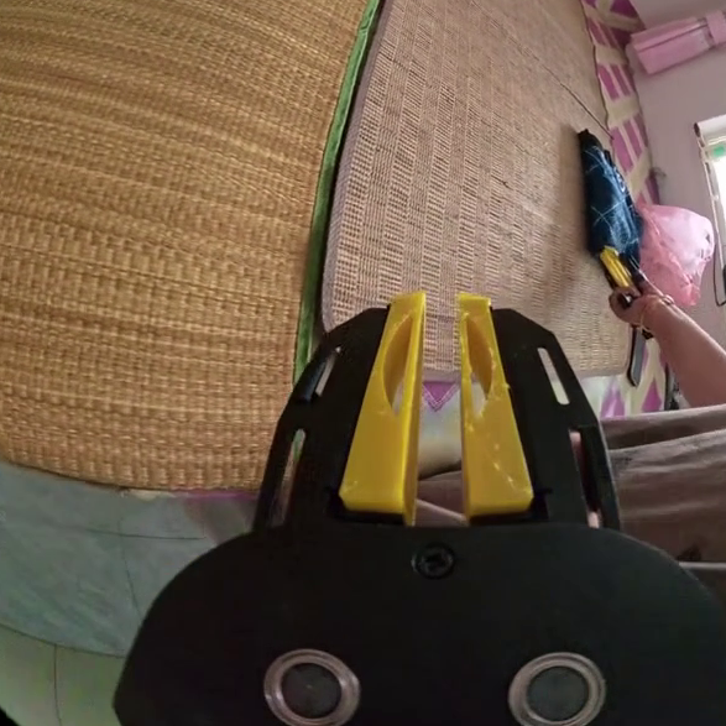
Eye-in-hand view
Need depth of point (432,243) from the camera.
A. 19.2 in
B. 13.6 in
A. 19.2 in
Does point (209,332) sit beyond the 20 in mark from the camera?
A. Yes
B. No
B. No
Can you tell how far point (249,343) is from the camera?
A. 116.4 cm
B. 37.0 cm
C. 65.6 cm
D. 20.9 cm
B. 37.0 cm
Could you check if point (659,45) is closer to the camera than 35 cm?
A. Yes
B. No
B. No
